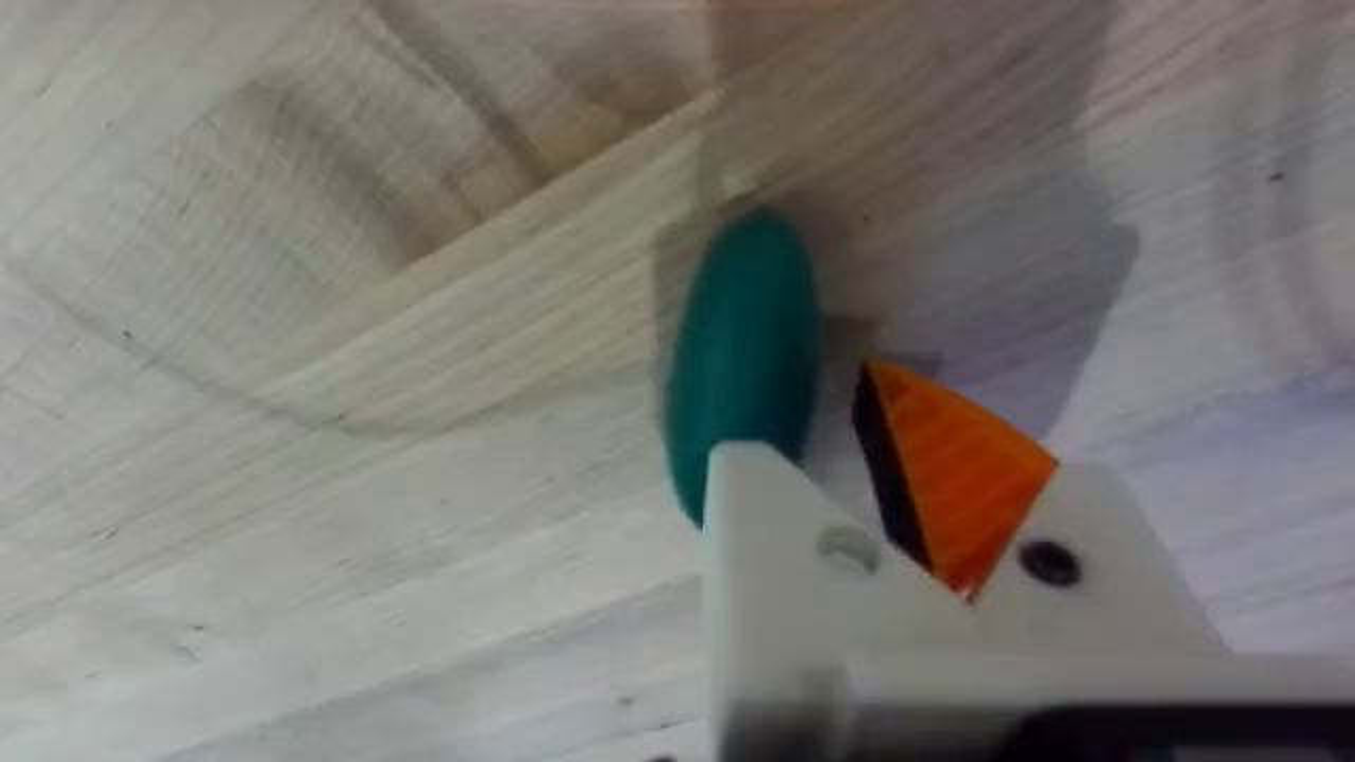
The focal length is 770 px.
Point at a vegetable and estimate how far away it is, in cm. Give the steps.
Position in the image: (739, 348)
Edges: (669, 356), (818, 379)
Size in the image = sqrt((818 - 669)^2 + (379 - 356)^2) = 151 px
Actual size ≈ 3.6 cm
Depth = focal length * actual size / size in the image = 770 * 3.6 / 151 = 18.4 cm
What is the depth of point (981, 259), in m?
0.172
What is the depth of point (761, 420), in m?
0.182
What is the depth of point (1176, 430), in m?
0.199
